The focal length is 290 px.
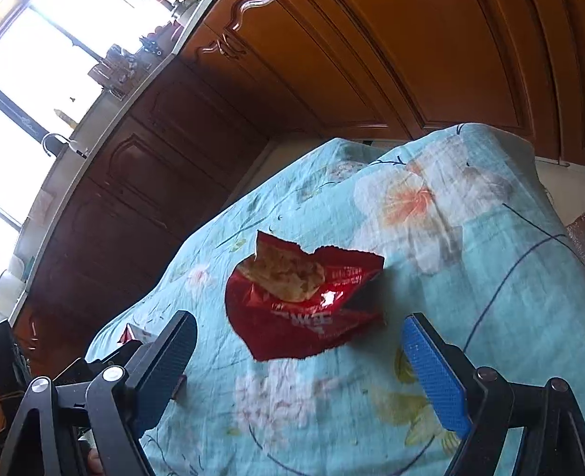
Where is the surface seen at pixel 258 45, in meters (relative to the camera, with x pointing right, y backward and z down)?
(-0.101, -0.710, -0.563)

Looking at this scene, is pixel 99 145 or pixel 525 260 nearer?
pixel 525 260

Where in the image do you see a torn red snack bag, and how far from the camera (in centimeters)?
[305, 298], 12.5 centimeters

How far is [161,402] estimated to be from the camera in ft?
0.252

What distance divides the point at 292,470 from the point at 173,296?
0.803 ft

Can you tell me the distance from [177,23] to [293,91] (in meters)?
1.007

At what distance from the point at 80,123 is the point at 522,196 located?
1.793 metres

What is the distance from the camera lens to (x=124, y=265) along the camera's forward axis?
120.5cm

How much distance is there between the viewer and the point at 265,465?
0.408 feet

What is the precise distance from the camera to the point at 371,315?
12.9 cm

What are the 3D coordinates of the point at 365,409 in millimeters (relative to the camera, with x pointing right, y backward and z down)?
(33, -111, 78)

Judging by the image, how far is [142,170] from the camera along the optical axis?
1.114m

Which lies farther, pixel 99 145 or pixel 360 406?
pixel 99 145

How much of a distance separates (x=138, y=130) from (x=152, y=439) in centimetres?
119.3

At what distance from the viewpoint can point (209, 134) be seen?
1.213 m

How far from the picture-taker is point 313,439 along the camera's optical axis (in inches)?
4.66

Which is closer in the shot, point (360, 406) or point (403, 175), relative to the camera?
point (360, 406)

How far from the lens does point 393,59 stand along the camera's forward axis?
50.9 centimetres
